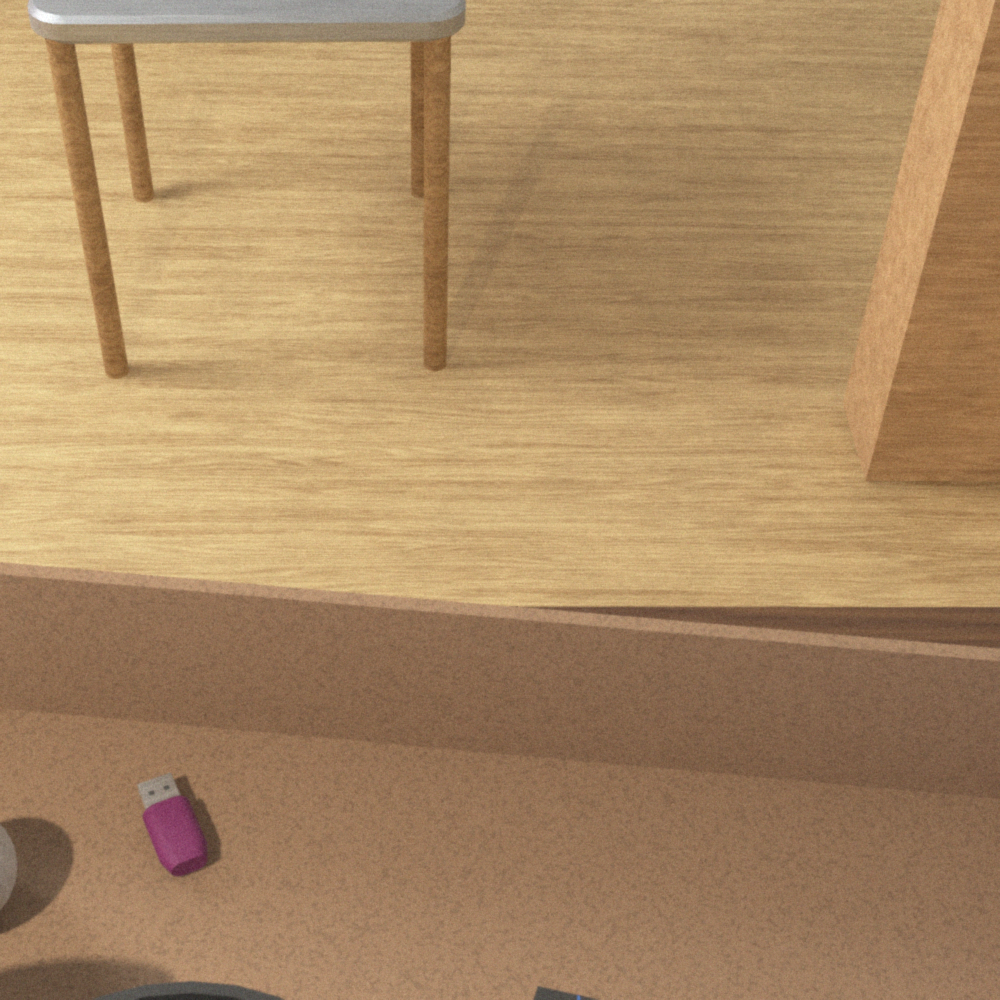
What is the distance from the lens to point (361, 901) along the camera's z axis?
508 millimetres

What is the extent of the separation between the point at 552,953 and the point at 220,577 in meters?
1.163

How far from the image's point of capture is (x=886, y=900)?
0.515 meters

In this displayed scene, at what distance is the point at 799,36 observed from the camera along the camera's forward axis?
2.536 m

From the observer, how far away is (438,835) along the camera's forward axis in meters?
0.528

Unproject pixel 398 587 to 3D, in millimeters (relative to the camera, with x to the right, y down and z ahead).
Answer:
(-106, 91, 1615)

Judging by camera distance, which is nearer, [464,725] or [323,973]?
[323,973]

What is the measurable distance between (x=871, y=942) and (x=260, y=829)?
0.206 meters

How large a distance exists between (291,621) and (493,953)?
0.126 meters

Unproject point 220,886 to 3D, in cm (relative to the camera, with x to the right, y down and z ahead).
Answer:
(-9.2, 12.7, 51.0)

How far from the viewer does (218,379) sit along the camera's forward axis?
185.0 cm

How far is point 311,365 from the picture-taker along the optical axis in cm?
187.5

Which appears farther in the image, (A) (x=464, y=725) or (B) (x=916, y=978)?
(A) (x=464, y=725)

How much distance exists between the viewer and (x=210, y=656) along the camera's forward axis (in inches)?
20.87

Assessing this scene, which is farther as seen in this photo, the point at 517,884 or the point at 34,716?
the point at 34,716

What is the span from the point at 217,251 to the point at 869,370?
861 millimetres

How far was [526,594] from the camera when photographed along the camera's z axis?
1614 millimetres
